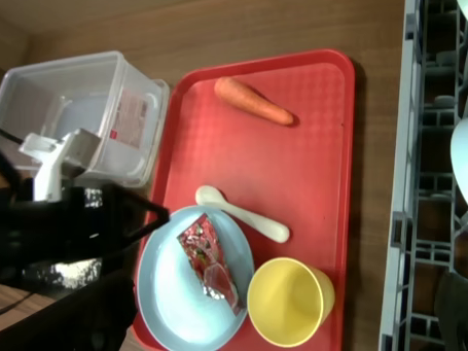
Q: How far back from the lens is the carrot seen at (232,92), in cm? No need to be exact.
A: 46cm
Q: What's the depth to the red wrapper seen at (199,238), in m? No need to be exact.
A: 0.45m
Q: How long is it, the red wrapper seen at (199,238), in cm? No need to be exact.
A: 13cm
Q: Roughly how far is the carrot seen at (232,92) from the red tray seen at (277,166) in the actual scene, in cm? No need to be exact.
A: 12cm
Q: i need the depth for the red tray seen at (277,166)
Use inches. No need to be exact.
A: 17in
